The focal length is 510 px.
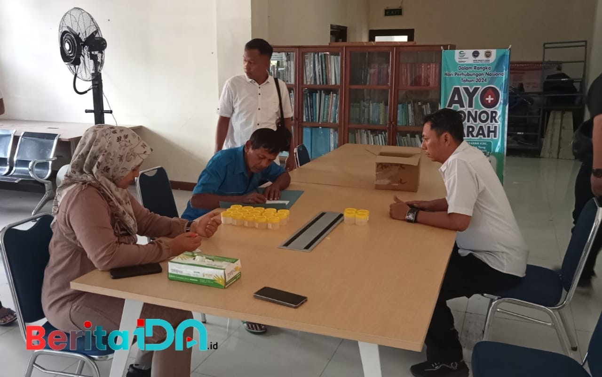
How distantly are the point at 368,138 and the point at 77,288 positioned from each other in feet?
13.8

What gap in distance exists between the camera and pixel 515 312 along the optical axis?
2826 mm

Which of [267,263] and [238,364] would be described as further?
[238,364]

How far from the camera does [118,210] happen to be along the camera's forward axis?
5.86ft

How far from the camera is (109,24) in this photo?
562 cm

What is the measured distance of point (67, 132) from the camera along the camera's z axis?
5.21 m

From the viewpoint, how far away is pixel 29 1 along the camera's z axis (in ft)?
19.1

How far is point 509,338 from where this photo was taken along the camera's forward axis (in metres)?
2.62

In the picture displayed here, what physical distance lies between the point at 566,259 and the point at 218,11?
403 centimetres

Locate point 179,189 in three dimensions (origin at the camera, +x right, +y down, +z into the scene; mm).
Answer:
(-1381, 8, 5793)

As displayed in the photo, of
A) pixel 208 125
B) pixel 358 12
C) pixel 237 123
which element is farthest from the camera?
pixel 358 12

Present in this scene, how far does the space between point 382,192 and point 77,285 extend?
1.72 m

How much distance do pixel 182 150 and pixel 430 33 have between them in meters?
6.04

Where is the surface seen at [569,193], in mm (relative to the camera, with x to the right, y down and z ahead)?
(3099, 62, 5891)

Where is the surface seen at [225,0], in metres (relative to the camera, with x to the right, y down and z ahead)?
(-0.74, -1.84, 5.02)

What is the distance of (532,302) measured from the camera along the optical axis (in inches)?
85.0

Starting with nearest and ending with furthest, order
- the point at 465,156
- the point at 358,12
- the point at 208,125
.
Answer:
the point at 465,156 < the point at 208,125 < the point at 358,12

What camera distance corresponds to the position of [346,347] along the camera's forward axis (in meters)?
2.49

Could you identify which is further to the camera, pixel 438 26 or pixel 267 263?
pixel 438 26

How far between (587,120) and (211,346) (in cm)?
242

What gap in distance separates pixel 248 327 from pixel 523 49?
826 centimetres

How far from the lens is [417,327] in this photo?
1305 mm

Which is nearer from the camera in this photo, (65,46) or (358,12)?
(65,46)
